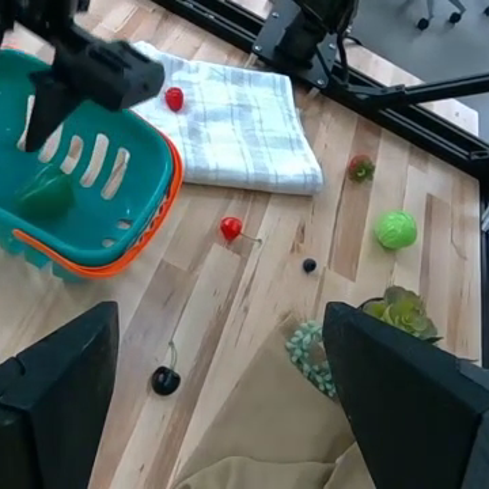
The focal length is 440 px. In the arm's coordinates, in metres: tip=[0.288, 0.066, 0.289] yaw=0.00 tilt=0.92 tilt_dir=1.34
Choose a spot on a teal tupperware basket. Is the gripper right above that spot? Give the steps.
Teal tupperware basket: pixel (120, 194)
Going straight down, the gripper lands at: (95, 453)
Gap right in the picture ≈ -0.004 m
Gap up in the picture ≈ 0.249 m
Picture right, in the arm's axes = (cos(yaw), sin(yaw)) = (cos(0.00), sin(0.00)) = (1.000, 0.000)
Picture up, in the arm's axes = (-sin(yaw), cos(yaw)) = (0.000, 1.000)
Move = gap right × picture right + gap up × picture up = -0.004 × (1.000, 0.000) + 0.249 × (0.000, 1.000) = (-0.004, 0.249) m
Goal = tip + move = (0.288, 0.066) + (-0.004, 0.249) = (0.284, 0.315) m
Distance to move = √((-0.004)² + 0.249²) = 0.249 m
Lined up (within 0.02 m)? 0.249 ≥ 0.02, so no
